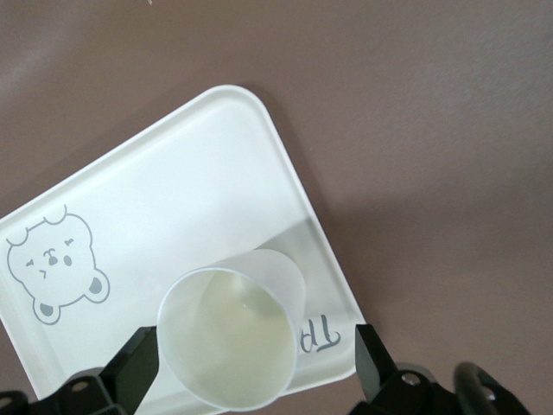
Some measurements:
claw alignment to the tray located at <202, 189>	45 mm to the left, 64 mm up
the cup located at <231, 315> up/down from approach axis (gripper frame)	22 mm down
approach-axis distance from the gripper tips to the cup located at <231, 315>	66 mm
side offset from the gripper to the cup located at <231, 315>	22 mm to the left
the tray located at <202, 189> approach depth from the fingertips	93 mm
